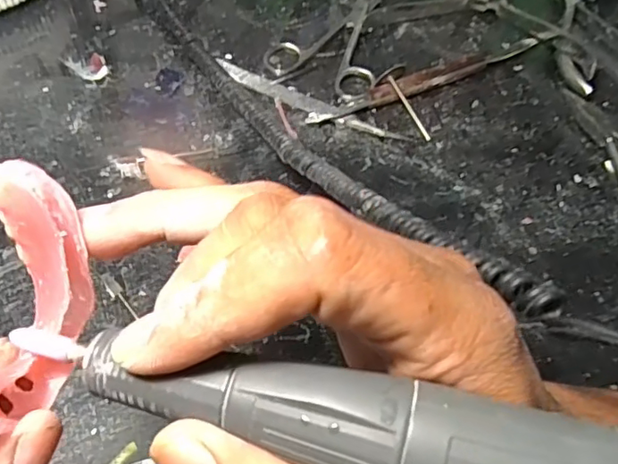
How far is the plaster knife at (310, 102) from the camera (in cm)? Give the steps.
Edges: (219, 64), (408, 140)
Real size across the line of sight ≈ 12.1 cm
Apparent size = sqrt((408 - 219)^2 + (140 - 64)^2) = 204 px
Focal length ≈ 560 px
Depth = focal length * real size / apparent size = 560 * 12.1 / 204 = 33.2 cm
